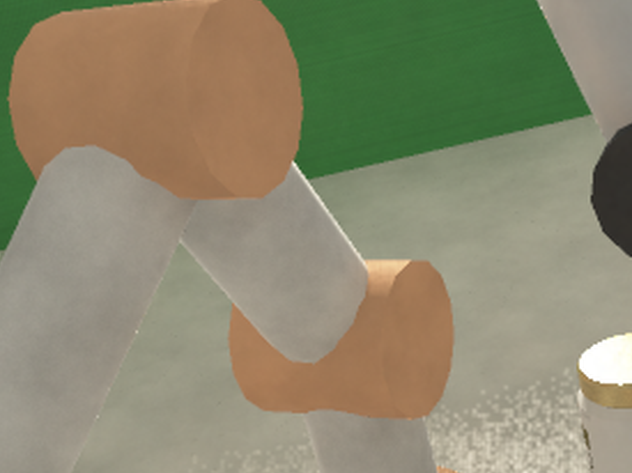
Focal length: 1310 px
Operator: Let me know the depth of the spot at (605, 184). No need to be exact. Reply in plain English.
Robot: Depth: 762 mm.
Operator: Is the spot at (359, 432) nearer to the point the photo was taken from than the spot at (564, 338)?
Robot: yes
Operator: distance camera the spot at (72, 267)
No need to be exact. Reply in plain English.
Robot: Its depth is about 585 mm.
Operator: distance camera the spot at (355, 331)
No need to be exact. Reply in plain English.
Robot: I'd estimate 700 mm.
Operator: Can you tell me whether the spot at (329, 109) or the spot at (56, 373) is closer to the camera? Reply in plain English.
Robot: The spot at (56, 373) is closer.
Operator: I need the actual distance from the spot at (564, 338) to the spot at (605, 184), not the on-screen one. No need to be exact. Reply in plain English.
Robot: That's roughly 288 mm.
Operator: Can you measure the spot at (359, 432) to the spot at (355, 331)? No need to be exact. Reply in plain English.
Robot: That's roughly 71 mm.
